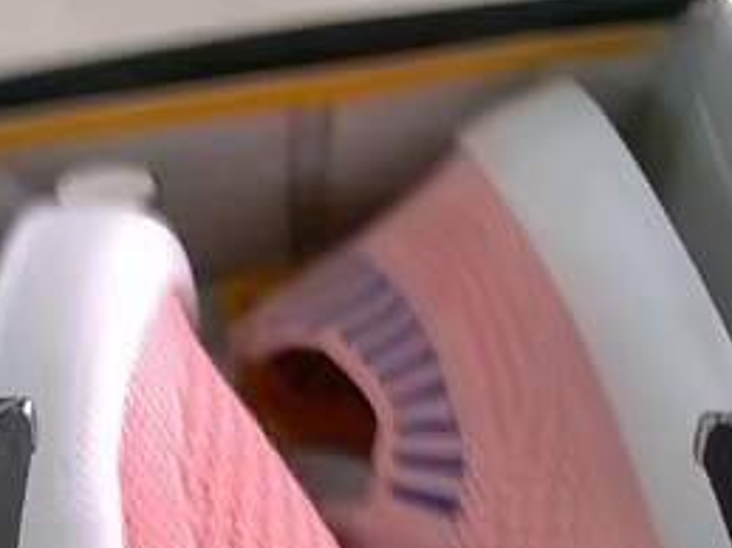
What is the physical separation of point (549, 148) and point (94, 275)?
6.9 centimetres

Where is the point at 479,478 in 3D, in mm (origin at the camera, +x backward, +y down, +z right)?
(-151, 28, 15)

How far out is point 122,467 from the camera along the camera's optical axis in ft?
0.423

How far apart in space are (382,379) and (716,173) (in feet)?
0.208

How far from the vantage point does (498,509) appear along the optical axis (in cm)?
14.8

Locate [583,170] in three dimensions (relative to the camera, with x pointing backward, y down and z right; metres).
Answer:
(-0.165, -0.014, 0.031)

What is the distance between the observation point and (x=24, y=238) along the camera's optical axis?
0.151m

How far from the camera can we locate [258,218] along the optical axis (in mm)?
195

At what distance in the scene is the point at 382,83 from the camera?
0.170 m

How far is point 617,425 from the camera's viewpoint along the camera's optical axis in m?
0.144

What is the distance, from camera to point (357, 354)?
16.8 centimetres

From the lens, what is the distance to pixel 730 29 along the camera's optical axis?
0.175m

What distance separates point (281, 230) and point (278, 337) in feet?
0.088

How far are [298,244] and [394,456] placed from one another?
5.8 cm

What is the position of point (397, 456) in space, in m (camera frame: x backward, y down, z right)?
(-0.158, 0.026, 0.004)

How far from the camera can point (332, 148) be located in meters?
0.182
